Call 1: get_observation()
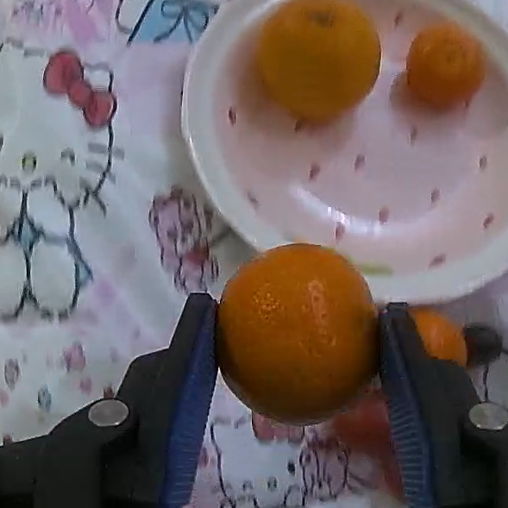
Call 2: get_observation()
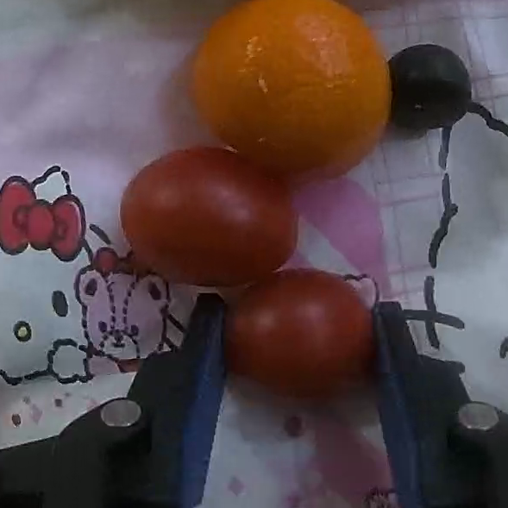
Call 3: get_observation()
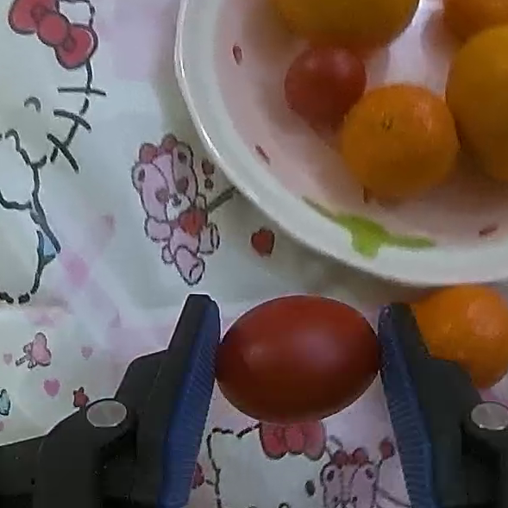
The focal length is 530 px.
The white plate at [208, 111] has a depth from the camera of 0.189 metres.
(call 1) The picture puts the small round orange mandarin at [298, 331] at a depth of 0.105 metres.
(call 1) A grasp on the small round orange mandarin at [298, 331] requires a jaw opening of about 0.034 metres.
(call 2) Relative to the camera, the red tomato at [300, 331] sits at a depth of 0.103 metres.
